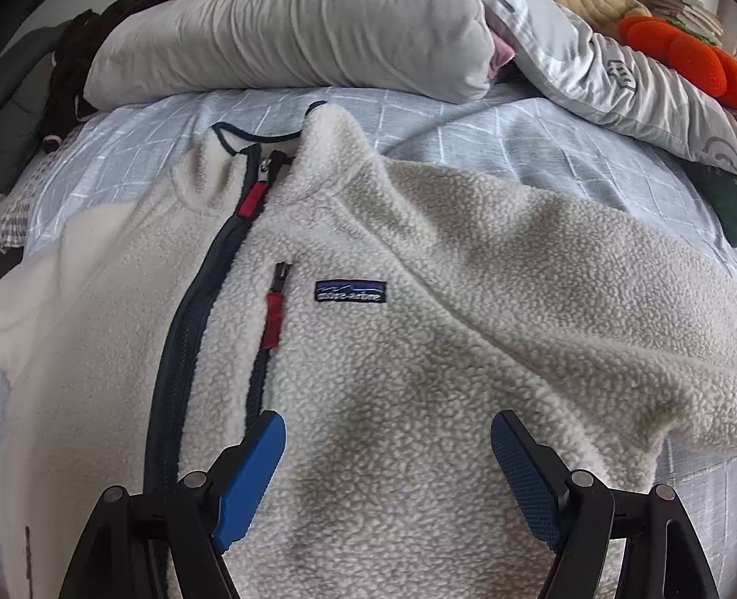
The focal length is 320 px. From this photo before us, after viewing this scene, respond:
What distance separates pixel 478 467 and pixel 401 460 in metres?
0.036

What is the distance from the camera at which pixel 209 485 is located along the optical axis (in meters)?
0.065

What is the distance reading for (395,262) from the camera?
19.5 cm

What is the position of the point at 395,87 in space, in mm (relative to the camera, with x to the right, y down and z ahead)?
(28, -254, 323)

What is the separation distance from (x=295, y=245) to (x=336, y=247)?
0.092 feet

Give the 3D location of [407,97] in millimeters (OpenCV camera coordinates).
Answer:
(42, -245, 332)

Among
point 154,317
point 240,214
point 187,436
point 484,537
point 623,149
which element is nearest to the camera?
point 484,537

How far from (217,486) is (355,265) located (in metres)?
0.151

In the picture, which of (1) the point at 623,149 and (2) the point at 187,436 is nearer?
(2) the point at 187,436

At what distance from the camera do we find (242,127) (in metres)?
0.326

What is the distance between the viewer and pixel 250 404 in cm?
15.4

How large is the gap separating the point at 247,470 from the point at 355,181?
0.737ft

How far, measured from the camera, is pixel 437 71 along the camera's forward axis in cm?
27.5

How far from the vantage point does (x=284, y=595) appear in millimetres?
105

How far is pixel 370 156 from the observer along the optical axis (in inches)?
9.91

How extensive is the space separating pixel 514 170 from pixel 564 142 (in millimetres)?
111

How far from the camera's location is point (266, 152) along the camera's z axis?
27.6 cm

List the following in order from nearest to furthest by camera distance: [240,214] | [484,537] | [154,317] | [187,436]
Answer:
[484,537] → [187,436] → [154,317] → [240,214]

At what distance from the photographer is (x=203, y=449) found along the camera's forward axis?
140 millimetres

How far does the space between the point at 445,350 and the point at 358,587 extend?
0.430ft

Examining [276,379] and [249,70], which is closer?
[276,379]

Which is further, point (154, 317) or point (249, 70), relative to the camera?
point (249, 70)

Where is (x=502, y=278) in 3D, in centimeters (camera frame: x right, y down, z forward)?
(7.9, -1.3, 17.9)
